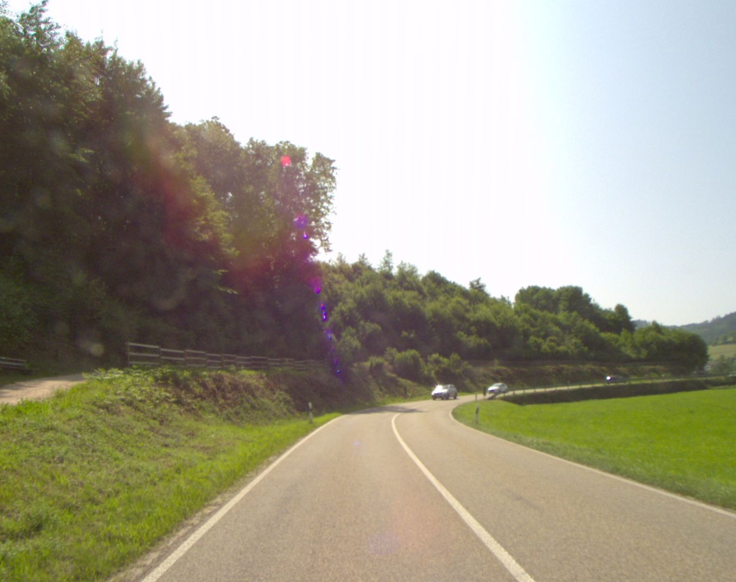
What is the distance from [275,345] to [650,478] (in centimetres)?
4352

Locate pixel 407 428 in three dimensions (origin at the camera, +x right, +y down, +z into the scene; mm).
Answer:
(1589, 5632, 20356)

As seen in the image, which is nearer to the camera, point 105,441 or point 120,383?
point 105,441

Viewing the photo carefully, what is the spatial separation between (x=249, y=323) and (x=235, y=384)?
25.7m

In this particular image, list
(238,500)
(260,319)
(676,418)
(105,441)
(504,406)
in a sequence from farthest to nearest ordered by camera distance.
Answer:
(260,319)
(504,406)
(676,418)
(105,441)
(238,500)

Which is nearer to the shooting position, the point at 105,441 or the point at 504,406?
the point at 105,441

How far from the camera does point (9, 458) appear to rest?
659 centimetres

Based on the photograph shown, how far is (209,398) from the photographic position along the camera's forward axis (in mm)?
20699

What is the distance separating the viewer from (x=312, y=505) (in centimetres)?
711

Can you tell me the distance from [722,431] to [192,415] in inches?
978

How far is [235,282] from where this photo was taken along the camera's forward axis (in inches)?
2027

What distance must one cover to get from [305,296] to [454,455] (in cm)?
5612

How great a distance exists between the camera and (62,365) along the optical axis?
60.6 ft

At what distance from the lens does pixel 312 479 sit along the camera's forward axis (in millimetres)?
9330

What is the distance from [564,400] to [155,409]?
68965mm

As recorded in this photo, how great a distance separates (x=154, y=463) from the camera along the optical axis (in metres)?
8.90

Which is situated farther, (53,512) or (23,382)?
(23,382)

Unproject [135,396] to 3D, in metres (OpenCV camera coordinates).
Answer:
(-6.59, 2.94, 13.76)

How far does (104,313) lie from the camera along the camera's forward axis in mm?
22197

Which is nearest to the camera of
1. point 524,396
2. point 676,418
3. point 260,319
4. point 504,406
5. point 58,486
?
point 58,486

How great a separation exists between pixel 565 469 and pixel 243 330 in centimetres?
3875

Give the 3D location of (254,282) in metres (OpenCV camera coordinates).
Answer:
(-12.46, -0.69, 56.12)

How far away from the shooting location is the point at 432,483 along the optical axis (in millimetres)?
8379
